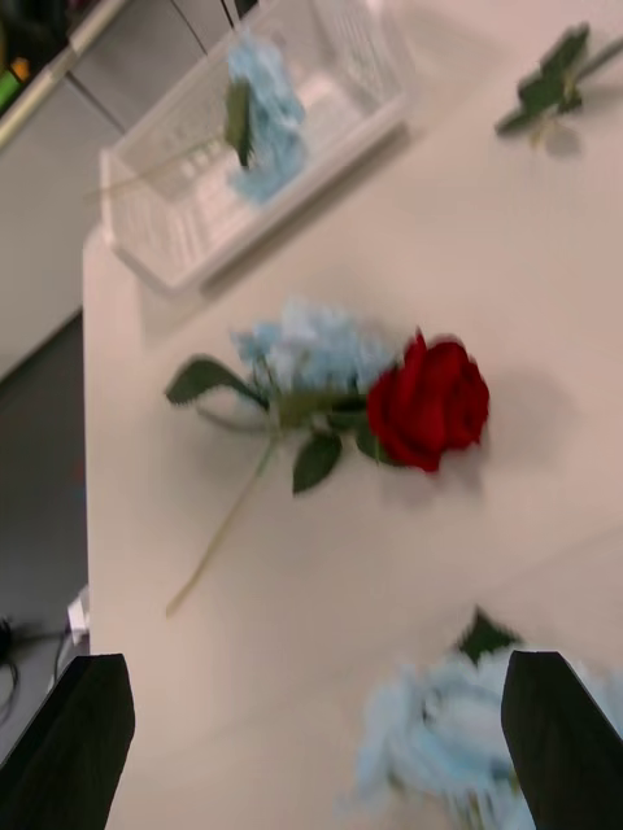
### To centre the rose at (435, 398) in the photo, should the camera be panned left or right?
Right.

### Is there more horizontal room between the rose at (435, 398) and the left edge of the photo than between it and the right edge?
Yes.

